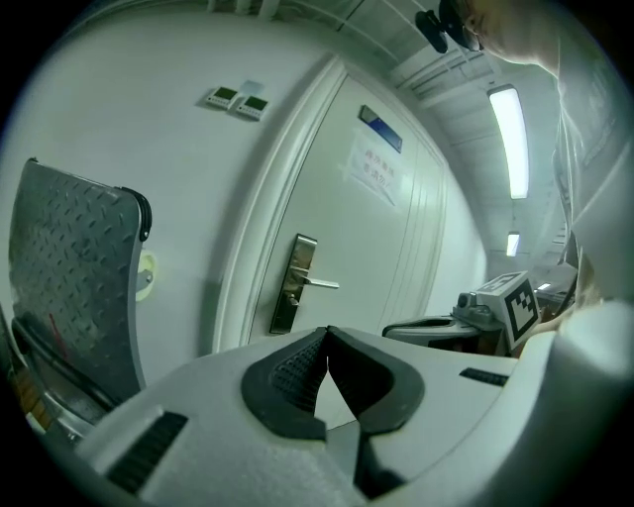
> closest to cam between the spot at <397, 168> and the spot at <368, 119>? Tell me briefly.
It looks like the spot at <368, 119> is nearer.
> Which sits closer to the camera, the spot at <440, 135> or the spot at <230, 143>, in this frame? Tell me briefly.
the spot at <230, 143>
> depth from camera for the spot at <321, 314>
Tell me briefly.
Roughly 52.0 cm from the viewpoint.
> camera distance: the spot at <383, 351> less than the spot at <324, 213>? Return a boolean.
true
